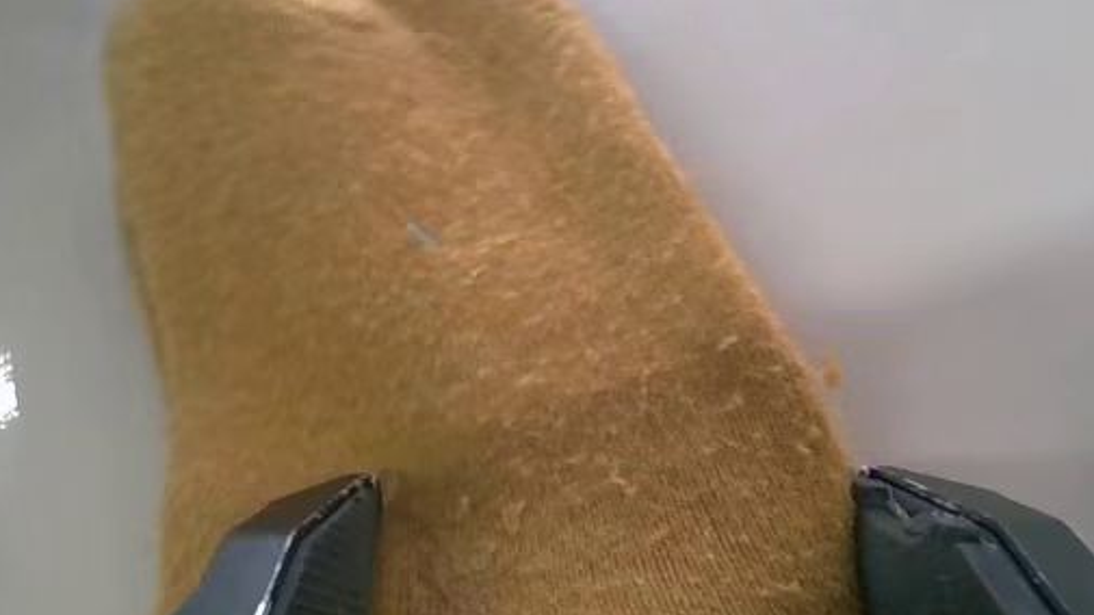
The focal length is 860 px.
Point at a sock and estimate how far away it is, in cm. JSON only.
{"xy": [427, 260], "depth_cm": 10.4}
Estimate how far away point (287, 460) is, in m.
0.105
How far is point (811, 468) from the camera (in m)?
0.093
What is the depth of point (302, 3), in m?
0.116
